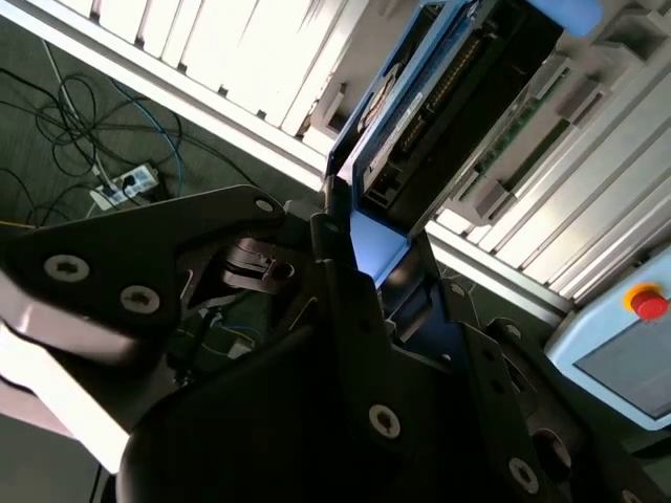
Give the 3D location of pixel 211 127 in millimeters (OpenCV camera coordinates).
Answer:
(-117, -117, 394)

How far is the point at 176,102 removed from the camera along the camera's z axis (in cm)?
38.2

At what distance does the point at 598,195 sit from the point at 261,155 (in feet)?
1.108

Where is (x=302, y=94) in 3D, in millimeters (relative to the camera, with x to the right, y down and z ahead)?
(-29, -141, 376)

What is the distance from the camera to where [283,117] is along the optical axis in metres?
0.389

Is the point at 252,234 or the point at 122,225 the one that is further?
the point at 252,234

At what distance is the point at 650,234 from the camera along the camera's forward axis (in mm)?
429

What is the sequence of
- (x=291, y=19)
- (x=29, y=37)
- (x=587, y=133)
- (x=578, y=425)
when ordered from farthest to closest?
1. (x=29, y=37)
2. (x=587, y=133)
3. (x=291, y=19)
4. (x=578, y=425)

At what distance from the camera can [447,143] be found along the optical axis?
13.2cm

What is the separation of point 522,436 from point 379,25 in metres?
0.339

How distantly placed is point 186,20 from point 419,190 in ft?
1.035

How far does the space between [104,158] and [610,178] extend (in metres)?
1.362

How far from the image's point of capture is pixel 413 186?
0.447ft

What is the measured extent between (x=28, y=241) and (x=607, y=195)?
1.557 ft

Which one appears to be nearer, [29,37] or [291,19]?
[291,19]

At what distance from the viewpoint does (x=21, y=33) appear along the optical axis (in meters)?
1.127

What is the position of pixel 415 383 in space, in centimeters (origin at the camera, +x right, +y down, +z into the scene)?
(1.7, 2.8, 8.5)

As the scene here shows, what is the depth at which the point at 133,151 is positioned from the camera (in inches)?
50.74

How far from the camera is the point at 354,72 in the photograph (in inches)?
14.04

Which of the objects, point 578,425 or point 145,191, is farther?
point 145,191

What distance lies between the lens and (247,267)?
0.354 ft

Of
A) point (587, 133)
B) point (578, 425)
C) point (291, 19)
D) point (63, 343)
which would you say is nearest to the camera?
point (63, 343)

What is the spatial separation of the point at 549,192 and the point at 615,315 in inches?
6.23
